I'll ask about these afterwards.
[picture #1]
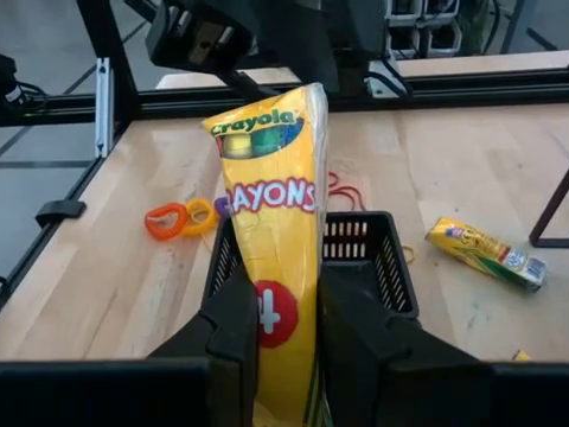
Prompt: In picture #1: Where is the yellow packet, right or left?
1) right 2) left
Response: 1) right

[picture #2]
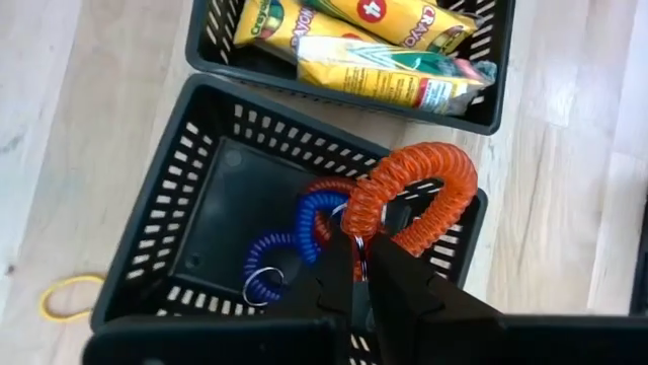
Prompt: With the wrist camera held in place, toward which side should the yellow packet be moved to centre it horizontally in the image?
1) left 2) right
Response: 1) left

